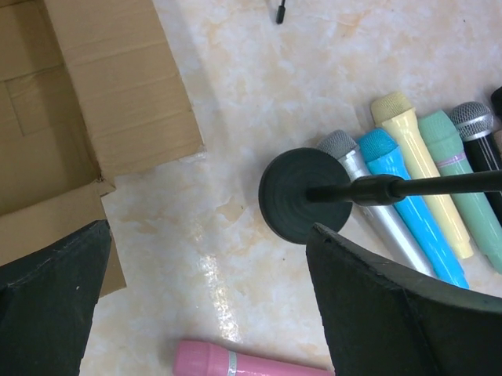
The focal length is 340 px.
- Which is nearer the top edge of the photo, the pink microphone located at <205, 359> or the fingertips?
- the fingertips
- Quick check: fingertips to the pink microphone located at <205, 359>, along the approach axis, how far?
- 16 mm
